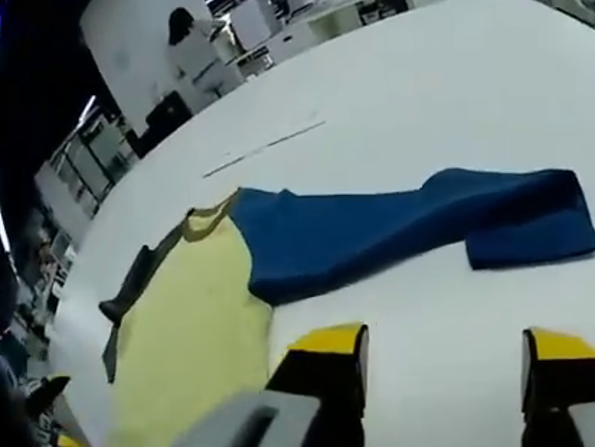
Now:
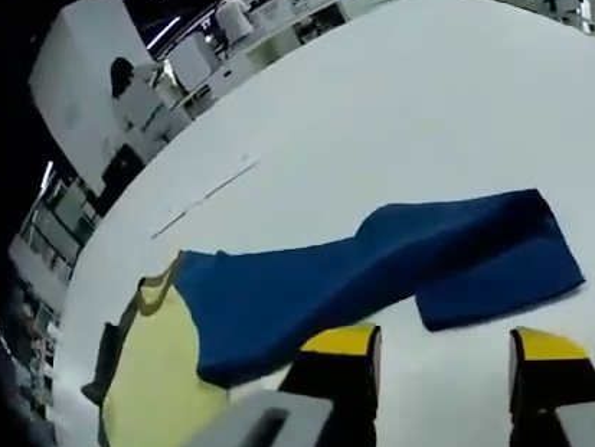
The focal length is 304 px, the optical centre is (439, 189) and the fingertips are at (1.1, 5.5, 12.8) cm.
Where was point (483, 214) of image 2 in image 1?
[527, 184]
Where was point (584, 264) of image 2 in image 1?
out of view
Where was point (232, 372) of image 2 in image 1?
[282, 292]
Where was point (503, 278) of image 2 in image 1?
[536, 235]
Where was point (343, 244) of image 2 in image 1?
[408, 194]
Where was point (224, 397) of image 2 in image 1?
[268, 314]
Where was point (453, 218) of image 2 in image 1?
[503, 184]
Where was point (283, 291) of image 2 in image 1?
[344, 228]
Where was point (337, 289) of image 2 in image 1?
[396, 230]
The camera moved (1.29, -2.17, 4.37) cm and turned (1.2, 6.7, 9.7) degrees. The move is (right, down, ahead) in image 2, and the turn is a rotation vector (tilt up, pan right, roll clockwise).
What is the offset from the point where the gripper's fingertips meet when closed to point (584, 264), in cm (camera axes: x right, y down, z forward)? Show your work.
Match in image 1: out of view, so can't triangulate
Estimated depth ≈ 14.9 cm
Right of the camera ≈ 7.9 cm
Down from the camera ≈ 4.1 cm
Offset = (right, down, depth) - fingertips = (7.9, 4.1, 14.9) - (1.1, 5.5, 12.8) = (6.8, -1.4, 2.1) cm
Would closing now pinch that exact spot? no
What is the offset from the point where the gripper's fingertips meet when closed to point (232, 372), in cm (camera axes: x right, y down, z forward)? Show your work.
Match in image 1: (282, 292)
Lens distortion: too large to triangulate
Estimated depth ≈ 14.8 cm
Right of the camera ≈ -14.6 cm
Down from the camera ≈ 12.9 cm
Offset = (right, down, depth) - fingertips = (-14.6, 12.9, 14.8) - (1.1, 5.5, 12.8) = (-15.7, 7.4, 2.0) cm
Would closing now pinch that exact spot? no
